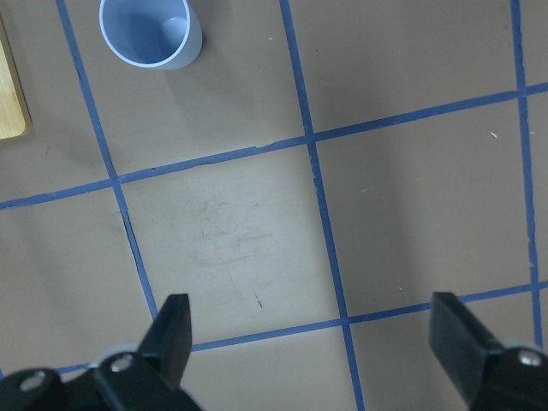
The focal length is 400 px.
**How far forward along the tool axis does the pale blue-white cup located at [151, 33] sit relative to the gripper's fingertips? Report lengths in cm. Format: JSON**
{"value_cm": 30.7}

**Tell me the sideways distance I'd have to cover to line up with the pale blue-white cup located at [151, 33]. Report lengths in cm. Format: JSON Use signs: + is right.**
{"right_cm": -15.8}

